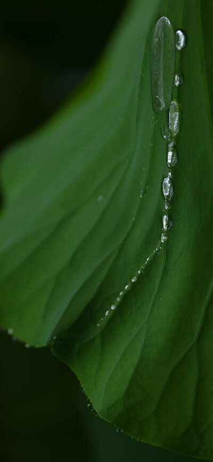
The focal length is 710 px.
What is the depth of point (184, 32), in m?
0.177
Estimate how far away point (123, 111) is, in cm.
17.6
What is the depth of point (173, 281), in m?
0.189
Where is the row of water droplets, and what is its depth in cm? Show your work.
Location: (167, 180)
Opposite edges: (101, 325), (182, 31)
Span in pixels = √((182 − 101)² + (325 − 31)²) = 305 px
Actual span ≈ 7.8 cm
Depth = focal length × actual span ÷ span in pixels = 710 × 7.8 ÷ 305 = 18.2 cm
